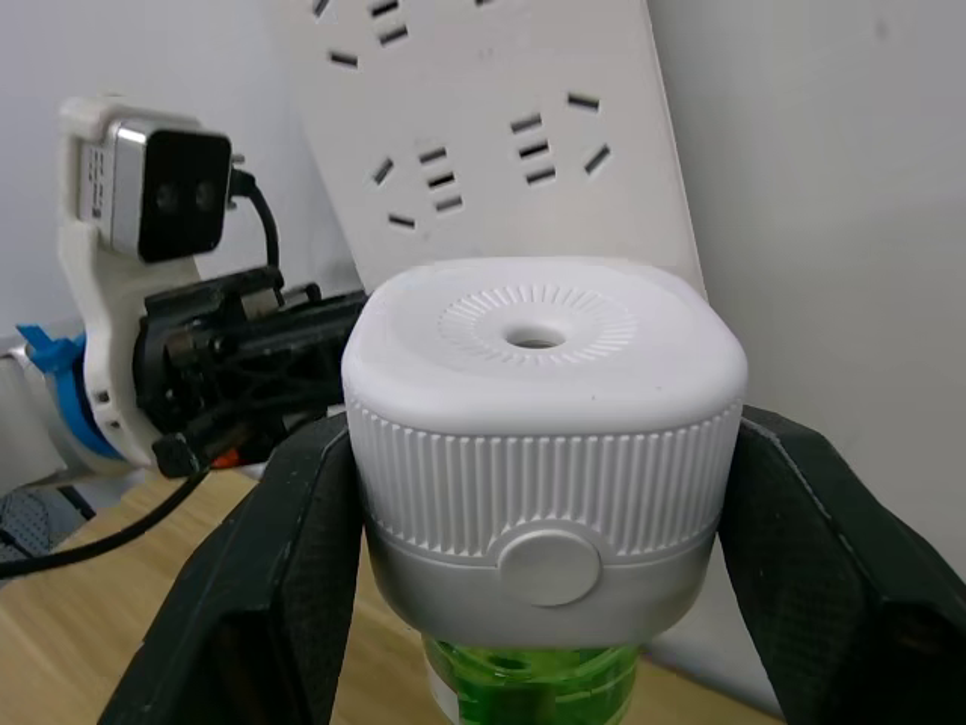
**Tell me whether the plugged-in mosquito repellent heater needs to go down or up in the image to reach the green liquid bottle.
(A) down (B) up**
(A) down

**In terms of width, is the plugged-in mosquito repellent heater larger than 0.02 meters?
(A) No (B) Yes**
(B) Yes

